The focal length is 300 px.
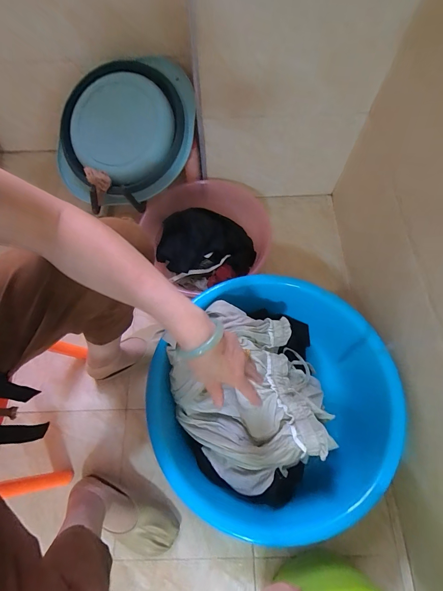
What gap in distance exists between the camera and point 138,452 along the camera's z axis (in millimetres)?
701

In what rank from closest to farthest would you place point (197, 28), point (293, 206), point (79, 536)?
point (79, 536) < point (197, 28) < point (293, 206)

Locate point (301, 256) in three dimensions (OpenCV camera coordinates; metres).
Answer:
(0.240, -0.117, 0.894)

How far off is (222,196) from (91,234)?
561 mm

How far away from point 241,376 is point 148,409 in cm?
27.8

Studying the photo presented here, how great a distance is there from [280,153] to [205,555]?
95.1cm

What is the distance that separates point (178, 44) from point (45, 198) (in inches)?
22.59

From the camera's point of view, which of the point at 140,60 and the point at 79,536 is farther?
the point at 140,60

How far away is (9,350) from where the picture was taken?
1.466 feet

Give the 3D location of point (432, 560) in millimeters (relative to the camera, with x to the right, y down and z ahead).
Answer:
(383, 481, 541)

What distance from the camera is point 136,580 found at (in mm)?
611

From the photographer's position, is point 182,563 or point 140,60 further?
point 140,60

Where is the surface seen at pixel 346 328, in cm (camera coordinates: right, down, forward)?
(28.4, 7.6, 67.7)

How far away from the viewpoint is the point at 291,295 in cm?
69.9

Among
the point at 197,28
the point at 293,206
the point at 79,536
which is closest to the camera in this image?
the point at 79,536

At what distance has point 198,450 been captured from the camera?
602 millimetres

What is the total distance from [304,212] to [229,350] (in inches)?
27.39

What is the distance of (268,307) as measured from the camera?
2.439ft

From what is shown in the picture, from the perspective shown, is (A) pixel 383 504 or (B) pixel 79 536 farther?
(A) pixel 383 504

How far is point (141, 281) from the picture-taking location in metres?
0.35

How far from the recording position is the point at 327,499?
0.56m

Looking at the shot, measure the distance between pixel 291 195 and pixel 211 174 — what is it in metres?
0.26

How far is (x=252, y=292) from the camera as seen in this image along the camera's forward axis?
699mm
